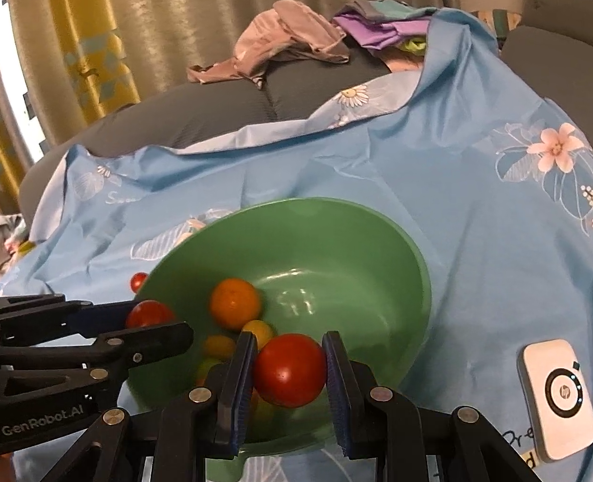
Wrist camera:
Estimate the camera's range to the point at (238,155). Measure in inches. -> 22.9 in.
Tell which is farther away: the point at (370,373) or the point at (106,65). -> The point at (106,65).
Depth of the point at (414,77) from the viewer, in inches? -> 18.9 in.
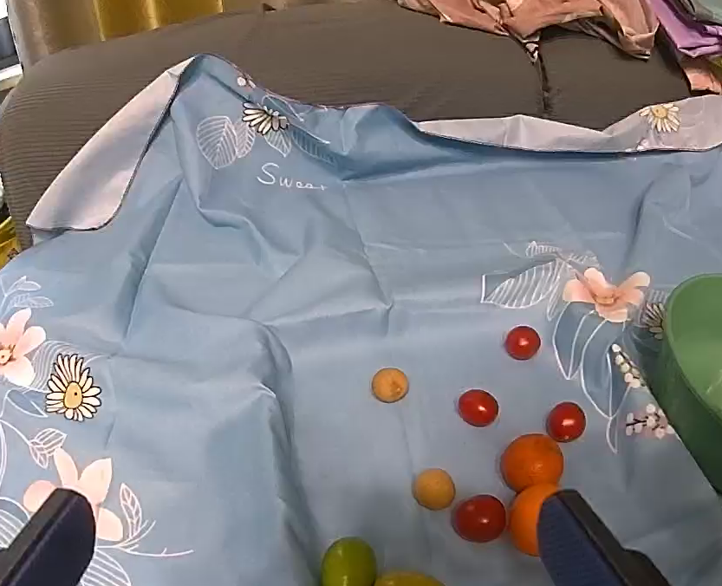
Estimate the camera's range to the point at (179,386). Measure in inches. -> 14.9 in.
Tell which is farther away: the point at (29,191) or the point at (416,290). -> The point at (29,191).
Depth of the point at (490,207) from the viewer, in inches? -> 24.1 in.
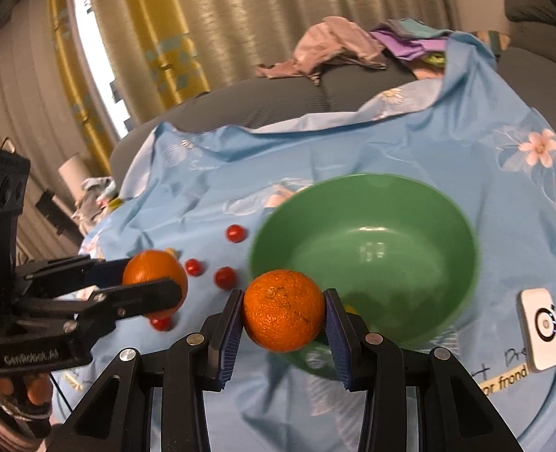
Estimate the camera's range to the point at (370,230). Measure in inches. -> 10.7 in.
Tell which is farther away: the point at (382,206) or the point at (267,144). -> The point at (267,144).
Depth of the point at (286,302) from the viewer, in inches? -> 3.8 in.
